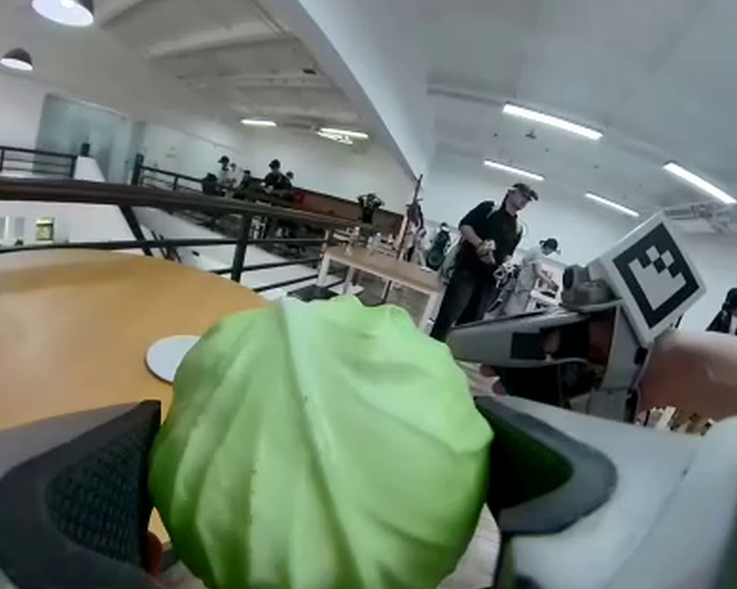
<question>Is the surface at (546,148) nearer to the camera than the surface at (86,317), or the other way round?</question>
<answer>surface at (86,317)</answer>
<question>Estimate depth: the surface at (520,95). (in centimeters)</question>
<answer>376</answer>
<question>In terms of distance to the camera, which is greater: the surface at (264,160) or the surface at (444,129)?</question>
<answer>surface at (264,160)</answer>
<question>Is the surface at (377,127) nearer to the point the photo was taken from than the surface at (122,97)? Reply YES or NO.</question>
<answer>YES</answer>
